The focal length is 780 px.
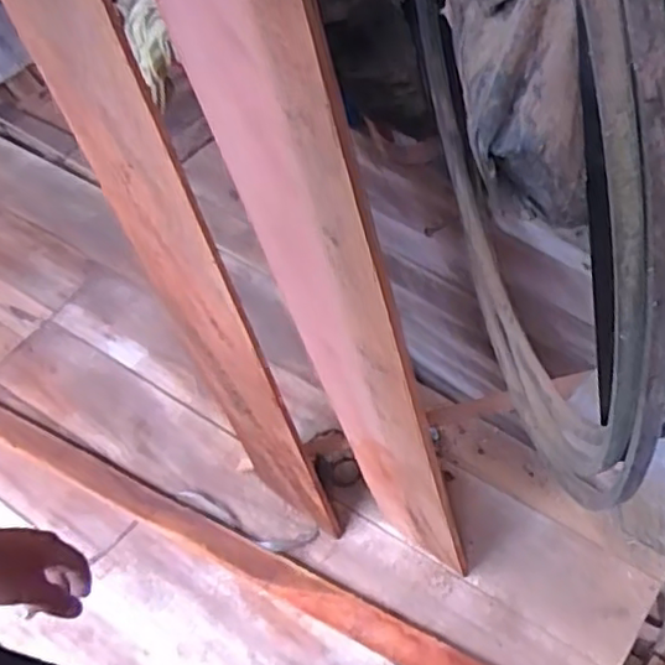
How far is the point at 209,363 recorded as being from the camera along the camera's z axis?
122.7 centimetres

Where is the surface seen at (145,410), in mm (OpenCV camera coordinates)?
(-369, 164, 1726)

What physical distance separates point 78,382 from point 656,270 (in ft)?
5.283

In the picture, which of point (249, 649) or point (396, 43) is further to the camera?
point (249, 649)

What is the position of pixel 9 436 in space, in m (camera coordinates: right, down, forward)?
(-0.652, 0.220, 1.801)

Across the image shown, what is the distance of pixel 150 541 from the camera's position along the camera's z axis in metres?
1.562

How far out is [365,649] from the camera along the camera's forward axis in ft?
4.340

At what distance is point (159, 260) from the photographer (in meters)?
1.070

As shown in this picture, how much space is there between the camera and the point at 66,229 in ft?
6.908

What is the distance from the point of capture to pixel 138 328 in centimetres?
188.5

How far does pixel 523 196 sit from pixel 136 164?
0.518 m

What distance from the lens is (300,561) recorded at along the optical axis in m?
1.438

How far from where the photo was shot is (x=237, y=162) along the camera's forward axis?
0.793 metres

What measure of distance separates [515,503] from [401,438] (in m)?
0.469

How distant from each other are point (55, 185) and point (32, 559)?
1697 millimetres

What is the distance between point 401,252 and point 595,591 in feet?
2.191

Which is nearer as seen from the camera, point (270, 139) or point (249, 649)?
point (270, 139)

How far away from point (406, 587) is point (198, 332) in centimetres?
58.2

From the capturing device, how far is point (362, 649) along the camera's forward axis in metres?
1.329

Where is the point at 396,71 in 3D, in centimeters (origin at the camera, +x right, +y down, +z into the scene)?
(6.1, -23.0, 68.9)
